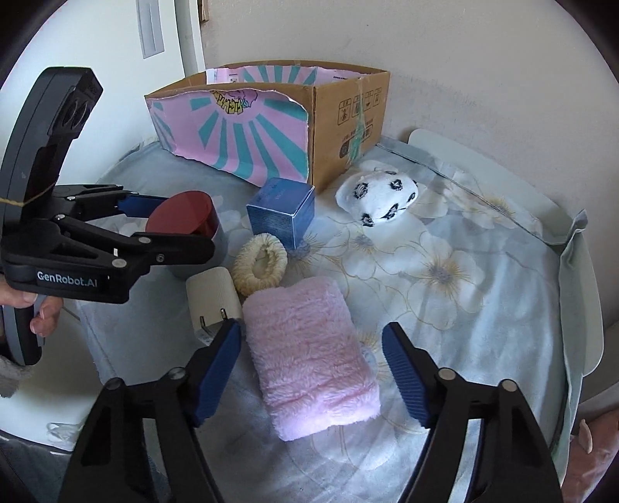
Vertical direction of the white charger plug at pixel 213,300 from the white spotted sock at pixel 377,195 in the frame: down
the location of the jar at pixel 182,219 relative to the white spotted sock at pixel 377,195, in camera left/right, up/down, forward/back: 13 centimeters left, 2 centimeters down and 3 centimeters back
Left/right direction to push the white spotted sock at pixel 377,195 to the white charger plug at pixel 213,300: left.
